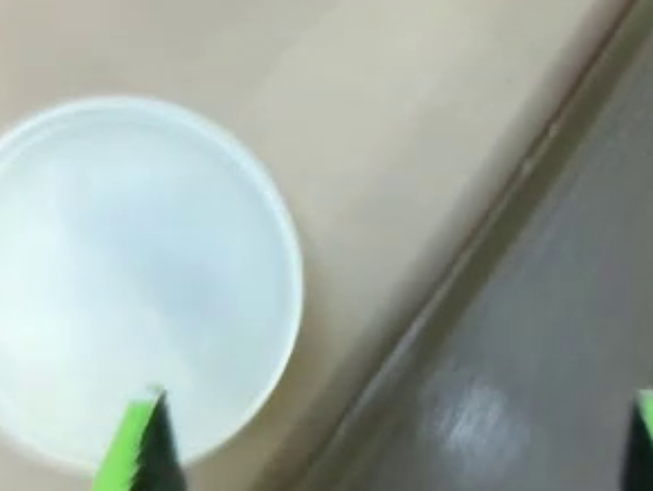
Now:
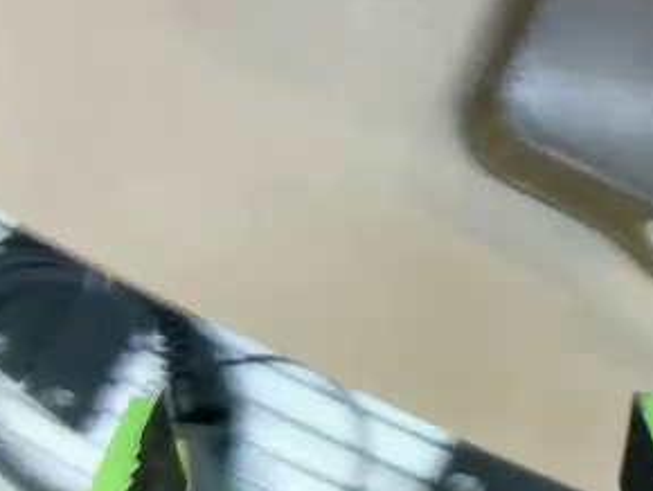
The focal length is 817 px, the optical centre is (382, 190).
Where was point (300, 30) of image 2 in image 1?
[38, 481]
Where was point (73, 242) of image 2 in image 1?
out of view
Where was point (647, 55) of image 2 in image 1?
out of view
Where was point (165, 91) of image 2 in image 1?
out of view
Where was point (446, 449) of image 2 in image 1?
out of view
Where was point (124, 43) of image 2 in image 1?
out of view
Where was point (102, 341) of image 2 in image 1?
out of view
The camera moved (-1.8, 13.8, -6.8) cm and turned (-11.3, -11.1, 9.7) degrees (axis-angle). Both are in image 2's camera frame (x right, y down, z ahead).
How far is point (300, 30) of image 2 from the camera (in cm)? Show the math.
In image 1: (38, 481)
Lens distortion: too large to triangulate
Estimated depth ≈ 37.0 cm
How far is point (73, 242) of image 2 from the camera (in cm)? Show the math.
In image 1: out of view, so can't triangulate
Estimated depth ≈ 39.1 cm
